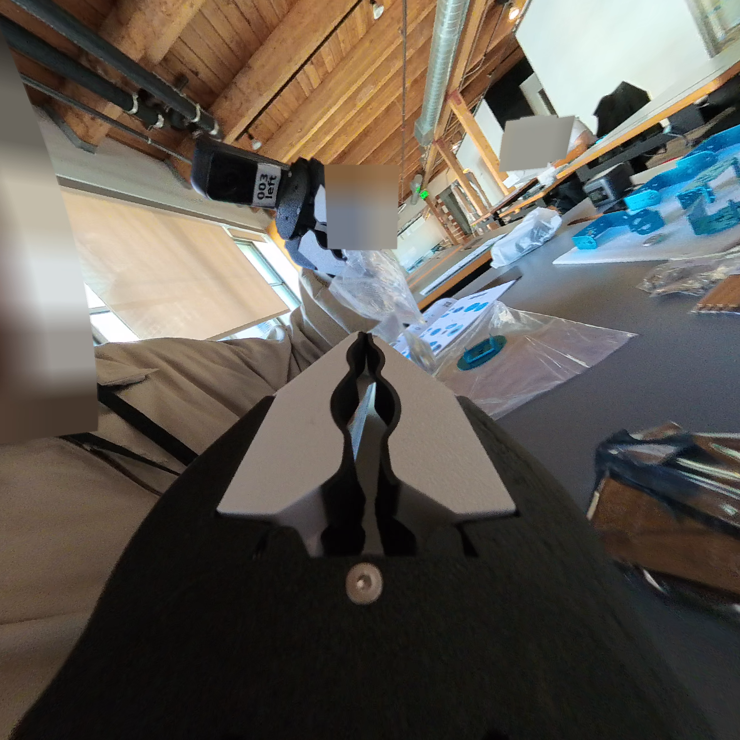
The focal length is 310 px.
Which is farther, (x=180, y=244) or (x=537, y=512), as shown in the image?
(x=180, y=244)

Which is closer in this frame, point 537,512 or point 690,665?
point 537,512

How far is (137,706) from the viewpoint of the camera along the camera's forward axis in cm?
3.8

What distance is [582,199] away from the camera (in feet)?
8.43

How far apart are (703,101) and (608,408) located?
1823mm

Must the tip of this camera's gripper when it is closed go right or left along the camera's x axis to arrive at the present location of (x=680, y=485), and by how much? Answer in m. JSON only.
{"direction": "right", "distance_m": 0.133}

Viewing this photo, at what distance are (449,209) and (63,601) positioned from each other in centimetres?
445.3

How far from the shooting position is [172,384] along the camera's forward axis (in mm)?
370

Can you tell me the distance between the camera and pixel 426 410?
0.09 meters

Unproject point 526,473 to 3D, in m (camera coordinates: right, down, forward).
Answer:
(0.036, 0.024, 0.072)

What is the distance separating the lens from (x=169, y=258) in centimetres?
263.2

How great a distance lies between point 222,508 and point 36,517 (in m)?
0.27

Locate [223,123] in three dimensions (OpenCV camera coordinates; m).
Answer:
(-1.542, -2.598, 3.272)

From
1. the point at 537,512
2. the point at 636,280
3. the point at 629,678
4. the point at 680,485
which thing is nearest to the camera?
the point at 629,678

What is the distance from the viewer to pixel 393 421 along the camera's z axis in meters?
0.09

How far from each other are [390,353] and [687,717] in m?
0.10

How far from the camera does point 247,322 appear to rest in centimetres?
309.0

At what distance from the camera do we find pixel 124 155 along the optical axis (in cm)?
286.4

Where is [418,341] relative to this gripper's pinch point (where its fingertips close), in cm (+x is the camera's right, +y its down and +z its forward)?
(4.7, -1.2, 14.4)

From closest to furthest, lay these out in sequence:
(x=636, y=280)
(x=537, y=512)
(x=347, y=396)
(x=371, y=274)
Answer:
1. (x=537, y=512)
2. (x=347, y=396)
3. (x=371, y=274)
4. (x=636, y=280)

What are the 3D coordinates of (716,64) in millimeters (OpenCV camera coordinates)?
(1461, -1286, 1308)

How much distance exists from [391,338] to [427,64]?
6781mm

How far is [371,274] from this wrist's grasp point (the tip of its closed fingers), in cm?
6.2

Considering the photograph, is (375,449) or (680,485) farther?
(375,449)

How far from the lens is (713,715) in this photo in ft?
0.32

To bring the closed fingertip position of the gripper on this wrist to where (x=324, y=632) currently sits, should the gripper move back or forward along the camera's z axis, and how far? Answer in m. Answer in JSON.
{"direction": "back", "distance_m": 0.108}

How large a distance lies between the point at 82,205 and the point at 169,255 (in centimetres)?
59.8
